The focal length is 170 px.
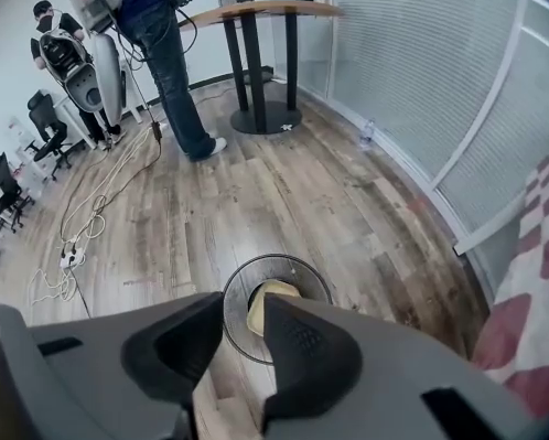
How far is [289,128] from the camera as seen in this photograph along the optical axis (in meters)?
1.064

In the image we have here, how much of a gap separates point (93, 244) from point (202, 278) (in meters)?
0.749

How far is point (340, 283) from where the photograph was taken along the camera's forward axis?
58.2 cm

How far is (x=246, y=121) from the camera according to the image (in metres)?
1.127

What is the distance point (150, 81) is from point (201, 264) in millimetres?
2510

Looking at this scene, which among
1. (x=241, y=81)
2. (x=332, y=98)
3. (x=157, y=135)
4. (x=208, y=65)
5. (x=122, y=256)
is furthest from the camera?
(x=208, y=65)

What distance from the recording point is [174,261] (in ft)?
1.989

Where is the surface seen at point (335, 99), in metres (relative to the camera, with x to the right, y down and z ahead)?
(0.539, -0.982, 1.184)

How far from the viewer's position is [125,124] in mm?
1418

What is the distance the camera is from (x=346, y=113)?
1144mm

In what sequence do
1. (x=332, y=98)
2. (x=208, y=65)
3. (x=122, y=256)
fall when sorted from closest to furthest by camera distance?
(x=122, y=256) → (x=332, y=98) → (x=208, y=65)

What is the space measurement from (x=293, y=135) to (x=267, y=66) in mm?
1737

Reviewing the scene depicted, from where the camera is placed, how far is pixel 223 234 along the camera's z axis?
677 mm

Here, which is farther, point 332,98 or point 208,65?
point 208,65

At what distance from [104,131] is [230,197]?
5.848 feet

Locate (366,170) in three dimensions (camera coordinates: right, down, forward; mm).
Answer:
(521, -270, 873)

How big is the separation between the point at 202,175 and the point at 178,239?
0.395m

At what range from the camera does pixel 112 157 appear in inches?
40.63

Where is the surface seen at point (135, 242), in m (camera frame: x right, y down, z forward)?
(-0.674, 0.116, 0.640)

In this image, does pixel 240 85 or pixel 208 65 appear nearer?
pixel 240 85

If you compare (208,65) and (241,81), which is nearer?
(241,81)

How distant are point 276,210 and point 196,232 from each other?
36.7 cm

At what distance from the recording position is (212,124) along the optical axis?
3.782ft
